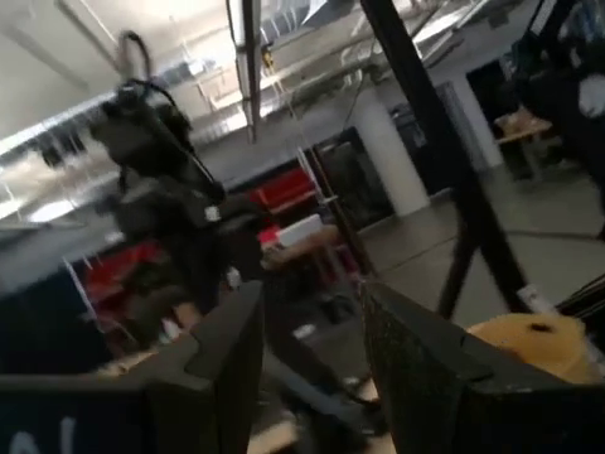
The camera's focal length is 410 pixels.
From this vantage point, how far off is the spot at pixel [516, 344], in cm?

60.8 centimeters.

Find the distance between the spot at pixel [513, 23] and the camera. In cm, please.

That's 508.3 centimeters.

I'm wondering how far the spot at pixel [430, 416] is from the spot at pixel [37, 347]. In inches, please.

That's roughly 194.7 inches.

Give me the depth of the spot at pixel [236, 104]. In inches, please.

Around 188.0 inches.

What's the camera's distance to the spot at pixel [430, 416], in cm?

The spot at pixel [430, 416] sits about 7.0 centimeters away.

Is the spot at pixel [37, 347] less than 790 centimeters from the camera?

Yes.

